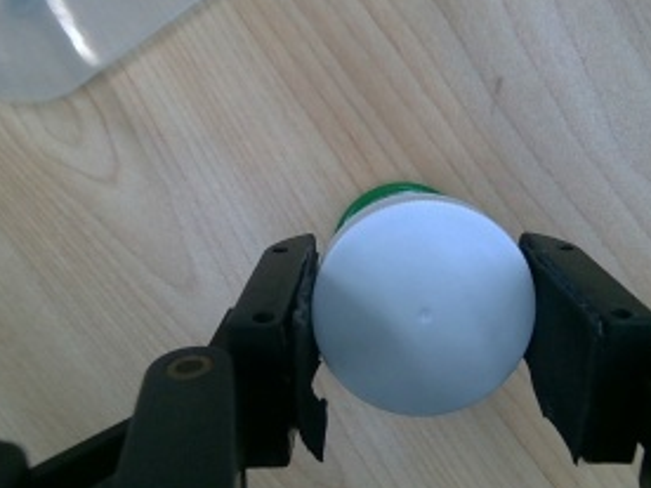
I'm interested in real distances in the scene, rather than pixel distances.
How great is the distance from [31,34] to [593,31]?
149mm

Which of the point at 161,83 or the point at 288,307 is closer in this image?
the point at 288,307

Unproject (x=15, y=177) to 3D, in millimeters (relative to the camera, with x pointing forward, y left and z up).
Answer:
(150, 85, 18)

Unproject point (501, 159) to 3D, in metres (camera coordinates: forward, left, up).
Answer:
(0.137, -0.049, 0.023)

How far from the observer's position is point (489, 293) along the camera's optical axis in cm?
8.2

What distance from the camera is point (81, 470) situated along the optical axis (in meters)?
0.066

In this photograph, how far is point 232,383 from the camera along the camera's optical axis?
67 millimetres

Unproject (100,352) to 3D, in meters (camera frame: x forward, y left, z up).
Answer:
(0.157, 0.065, -0.032)

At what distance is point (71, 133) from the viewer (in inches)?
5.77

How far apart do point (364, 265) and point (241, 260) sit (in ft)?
0.234

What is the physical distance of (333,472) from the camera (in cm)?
15.8

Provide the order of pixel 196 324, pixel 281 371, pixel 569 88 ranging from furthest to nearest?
pixel 196 324
pixel 569 88
pixel 281 371

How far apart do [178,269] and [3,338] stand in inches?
2.22

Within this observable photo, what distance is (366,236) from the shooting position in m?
0.083

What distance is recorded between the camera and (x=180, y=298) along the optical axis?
0.499ft

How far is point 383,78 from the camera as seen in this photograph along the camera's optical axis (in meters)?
0.136

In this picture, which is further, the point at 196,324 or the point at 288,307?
the point at 196,324

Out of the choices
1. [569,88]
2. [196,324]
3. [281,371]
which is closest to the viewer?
[281,371]

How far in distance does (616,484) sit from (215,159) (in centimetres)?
15.5

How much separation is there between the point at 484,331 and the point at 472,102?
0.248ft

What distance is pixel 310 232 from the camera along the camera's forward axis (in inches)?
5.72

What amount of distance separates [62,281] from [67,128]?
0.142 feet
